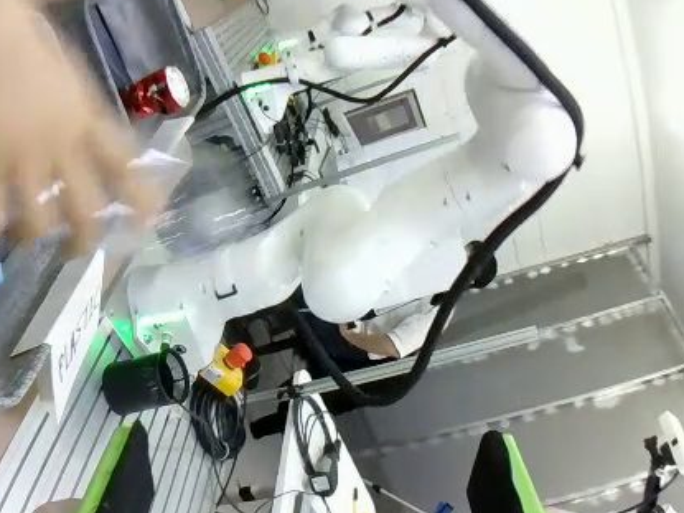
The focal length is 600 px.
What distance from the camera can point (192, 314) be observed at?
875 mm

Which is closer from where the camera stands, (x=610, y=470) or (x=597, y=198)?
(x=610, y=470)

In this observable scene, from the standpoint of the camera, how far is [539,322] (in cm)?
337.5

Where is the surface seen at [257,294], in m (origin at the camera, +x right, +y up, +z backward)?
(-0.123, -0.056, -0.874)

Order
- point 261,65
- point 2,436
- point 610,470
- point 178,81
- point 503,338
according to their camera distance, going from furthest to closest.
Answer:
point 503,338
point 610,470
point 261,65
point 178,81
point 2,436

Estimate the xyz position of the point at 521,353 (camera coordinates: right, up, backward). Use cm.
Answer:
(102.1, -53.2, -324.7)

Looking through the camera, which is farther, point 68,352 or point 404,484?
point 404,484

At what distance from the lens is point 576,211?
135.95 inches

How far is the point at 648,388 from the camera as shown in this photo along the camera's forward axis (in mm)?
2770

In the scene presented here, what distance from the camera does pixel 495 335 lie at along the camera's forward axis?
3.376 metres

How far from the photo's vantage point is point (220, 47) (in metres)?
1.795

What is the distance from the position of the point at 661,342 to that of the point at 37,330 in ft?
10.702

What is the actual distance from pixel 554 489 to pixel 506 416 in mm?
500

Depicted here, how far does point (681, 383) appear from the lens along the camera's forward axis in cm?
271.8

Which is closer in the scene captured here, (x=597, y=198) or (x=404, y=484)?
(x=404, y=484)

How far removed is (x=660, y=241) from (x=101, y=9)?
3.313 m

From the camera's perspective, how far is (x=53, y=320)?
41.5cm

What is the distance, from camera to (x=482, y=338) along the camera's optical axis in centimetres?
340.8

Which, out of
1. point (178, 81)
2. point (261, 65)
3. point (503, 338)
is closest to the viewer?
point (178, 81)

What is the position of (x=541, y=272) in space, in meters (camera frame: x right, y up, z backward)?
(1.268, -0.091, -3.660)

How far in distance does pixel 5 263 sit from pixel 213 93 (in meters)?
1.418

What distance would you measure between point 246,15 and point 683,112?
213.3 cm

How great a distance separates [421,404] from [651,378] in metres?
1.278
